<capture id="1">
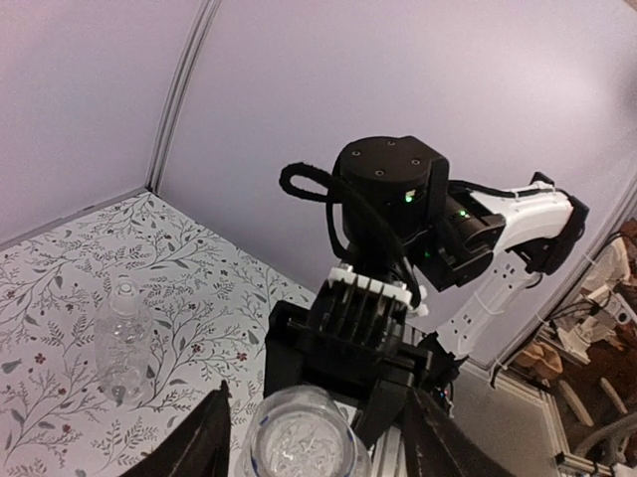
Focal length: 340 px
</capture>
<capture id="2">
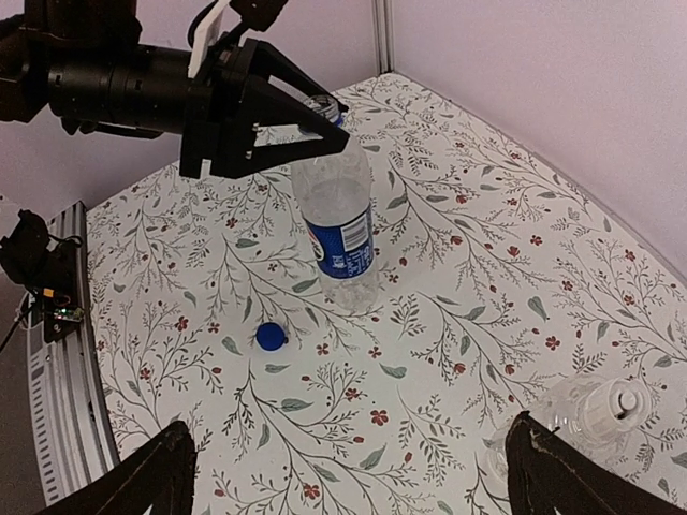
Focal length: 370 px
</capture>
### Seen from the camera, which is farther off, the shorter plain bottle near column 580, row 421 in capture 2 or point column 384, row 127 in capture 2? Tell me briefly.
Looks like point column 384, row 127 in capture 2.

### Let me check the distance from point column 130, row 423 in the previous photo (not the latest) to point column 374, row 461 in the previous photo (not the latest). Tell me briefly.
Roughly 35.4 cm.

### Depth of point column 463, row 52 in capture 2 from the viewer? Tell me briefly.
I'd say 57.0 cm.

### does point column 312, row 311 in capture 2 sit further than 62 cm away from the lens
no

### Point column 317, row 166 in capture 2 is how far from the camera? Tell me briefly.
Roughly 25.4 cm.

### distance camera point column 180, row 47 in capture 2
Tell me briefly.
Roughly 53.4 cm.

